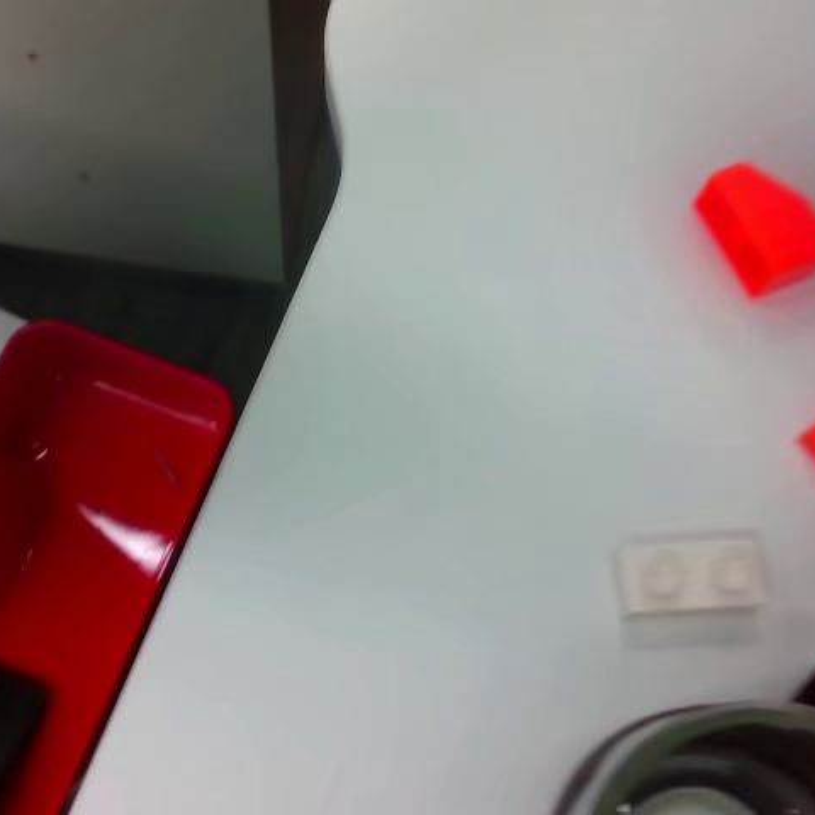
> In image coordinates, is the white block at x=708, y=569 located right or left of the red tray at x=101, y=440?
Right.
> With the white block at x=708, y=569 as the destination, does the red tray at x=101, y=440 travel closer to the camera or farther from the camera?
Closer.
> Determine whether the red tray at x=101, y=440 is down or up from the white block at x=708, y=569 in the image.
Up.
> From what you can see, is the white block at x=708, y=569 too wide to fit between fingers opened to 0.039m?
Nope.
